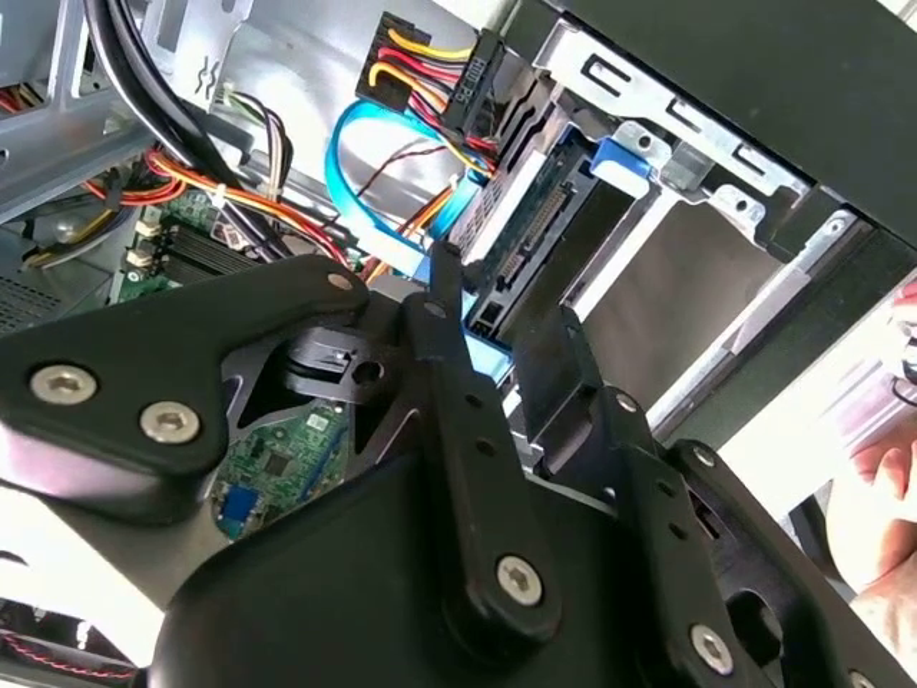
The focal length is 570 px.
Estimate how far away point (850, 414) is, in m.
0.407
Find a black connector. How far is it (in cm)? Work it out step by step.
Location: (469, 99)
Opposite edges: (457, 133), (500, 39)
Span in the image = √((500 − 457)² + (133 − 39)²) = 103 px
Actual span ≈ 2.3 cm
Distance from the camera = focal length × actual span / span in the image = 570 × 2.3 / 103 = 12.7 cm
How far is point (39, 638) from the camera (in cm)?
30.4
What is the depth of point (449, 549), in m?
0.068
